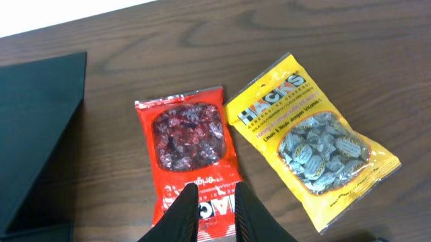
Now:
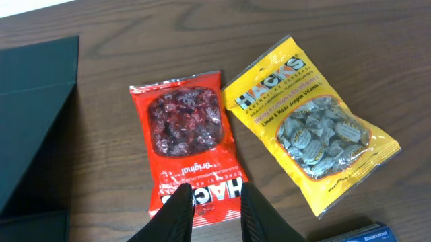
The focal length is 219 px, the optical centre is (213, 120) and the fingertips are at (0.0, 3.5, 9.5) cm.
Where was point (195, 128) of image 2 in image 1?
[198, 143]
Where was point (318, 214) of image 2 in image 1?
[320, 229]
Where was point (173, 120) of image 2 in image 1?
[177, 135]
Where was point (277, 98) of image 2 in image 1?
[278, 114]
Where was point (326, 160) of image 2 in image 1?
[327, 175]
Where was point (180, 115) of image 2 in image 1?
[183, 130]
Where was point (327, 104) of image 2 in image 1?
[327, 120]
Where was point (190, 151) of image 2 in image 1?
[193, 166]
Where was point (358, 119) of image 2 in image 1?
[358, 135]
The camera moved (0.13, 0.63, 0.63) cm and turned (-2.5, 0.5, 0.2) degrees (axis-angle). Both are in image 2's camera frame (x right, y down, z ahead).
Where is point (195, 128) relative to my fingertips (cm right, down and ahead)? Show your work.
Match in image 1: (198, 143)
Lens distortion: small
Corrected for the turn = (198, 143) rotated by (2.5, -0.5, -0.2) degrees = (196, 133)
Parallax in y = 133 − 128 = 5 px, too small to triangulate
Estimated depth ≈ 24.0 cm
Right of the camera = (x − centre x) × depth ÷ focal length = (195 − 213) × 24.0 ÷ 219 = -2.0 cm
Down from the camera = (y − centre y) × depth ÷ focal length = (128 − 120) × 24.0 ÷ 219 = 0.9 cm
From the fingertips = (right, down, depth) − fingertips = (-2.0, 0.9, 24.0) − (0.0, 3.5, 9.5) = (-2.0, -2.6, 14.5) cm
Is that point where the fingertips would close? no
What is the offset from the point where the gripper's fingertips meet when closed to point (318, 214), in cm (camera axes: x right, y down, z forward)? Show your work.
Match in image 1: (320, 229)
Lens distortion: small
Corrected for the turn = (320, 229) rotated by (2.5, -0.5, -0.2) degrees = (316, 217)
Parallax in y = 217 − 214 = 3 px, too small to triangulate
Estimated depth ≈ 21.8 cm
Right of the camera ≈ 10.6 cm
Down from the camera ≈ 9.5 cm
From the fingertips = (right, down, depth) − fingertips = (10.6, 9.5, 21.8) − (0.0, 3.5, 9.5) = (10.6, 6.0, 12.3) cm
Is that point where the fingertips would close? no
